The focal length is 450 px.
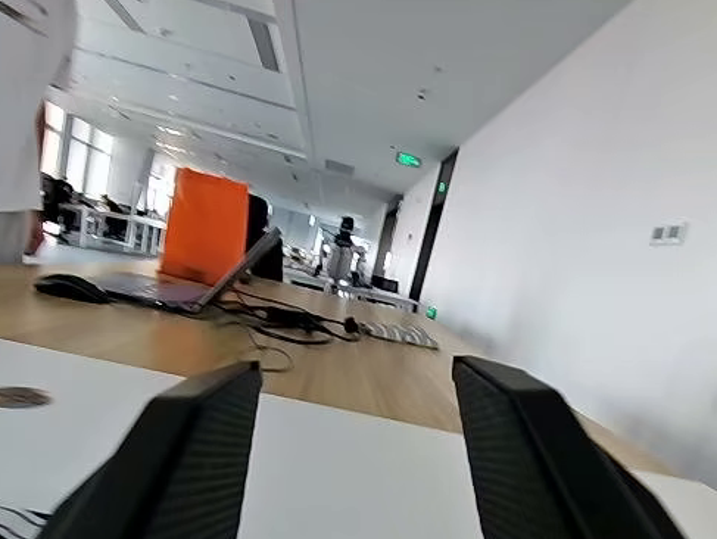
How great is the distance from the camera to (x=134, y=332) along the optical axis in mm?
591

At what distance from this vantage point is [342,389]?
50.1 cm

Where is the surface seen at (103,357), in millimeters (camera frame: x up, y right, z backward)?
(-88, -253, -449)

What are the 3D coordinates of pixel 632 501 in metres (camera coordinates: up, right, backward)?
(-0.031, 0.036, -0.055)

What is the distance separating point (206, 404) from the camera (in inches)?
2.82

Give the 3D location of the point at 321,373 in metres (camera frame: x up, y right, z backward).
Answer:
(-0.132, -0.047, -0.557)

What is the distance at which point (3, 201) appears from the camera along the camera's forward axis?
852mm

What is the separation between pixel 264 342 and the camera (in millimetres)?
656

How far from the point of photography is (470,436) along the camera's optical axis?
8.7 centimetres

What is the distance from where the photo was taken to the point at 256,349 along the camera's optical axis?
61.0 cm

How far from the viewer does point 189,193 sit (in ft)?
3.873

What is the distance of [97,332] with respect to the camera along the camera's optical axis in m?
0.561
